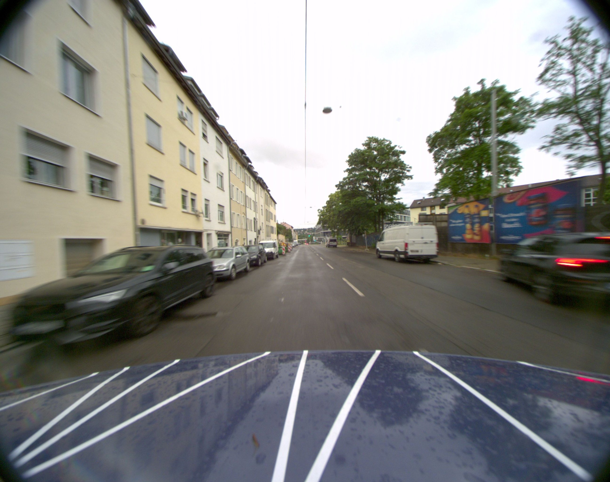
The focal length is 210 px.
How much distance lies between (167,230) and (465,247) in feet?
59.7

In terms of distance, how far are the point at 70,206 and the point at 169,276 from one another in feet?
19.2

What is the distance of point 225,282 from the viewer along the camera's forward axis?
31.7 feet

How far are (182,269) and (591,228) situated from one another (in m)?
13.7

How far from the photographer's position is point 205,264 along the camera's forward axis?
6501 millimetres

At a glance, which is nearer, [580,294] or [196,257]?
[580,294]

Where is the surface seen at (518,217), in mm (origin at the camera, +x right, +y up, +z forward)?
(10288, 1248, 10394)

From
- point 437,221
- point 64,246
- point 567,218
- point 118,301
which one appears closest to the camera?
point 118,301

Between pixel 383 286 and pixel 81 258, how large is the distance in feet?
36.3

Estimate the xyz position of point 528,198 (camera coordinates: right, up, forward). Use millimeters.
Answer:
(10260, 2072, 9871)

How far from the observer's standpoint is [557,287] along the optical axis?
159 inches

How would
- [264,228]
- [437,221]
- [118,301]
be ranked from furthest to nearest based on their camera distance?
[264,228], [437,221], [118,301]

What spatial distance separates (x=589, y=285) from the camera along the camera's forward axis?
370 cm

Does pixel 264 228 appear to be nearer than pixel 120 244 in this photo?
No

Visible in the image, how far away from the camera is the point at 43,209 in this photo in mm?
6309

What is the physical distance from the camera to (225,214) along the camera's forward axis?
2183 centimetres

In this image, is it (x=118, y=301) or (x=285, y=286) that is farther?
(x=285, y=286)

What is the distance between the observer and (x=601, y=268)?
362 centimetres

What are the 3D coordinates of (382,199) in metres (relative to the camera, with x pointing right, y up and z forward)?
(11.35, 6.52, 31.71)

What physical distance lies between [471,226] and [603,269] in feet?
36.8

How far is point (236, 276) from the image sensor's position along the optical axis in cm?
1112

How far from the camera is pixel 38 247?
20.1 feet

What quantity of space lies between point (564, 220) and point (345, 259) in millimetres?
13816
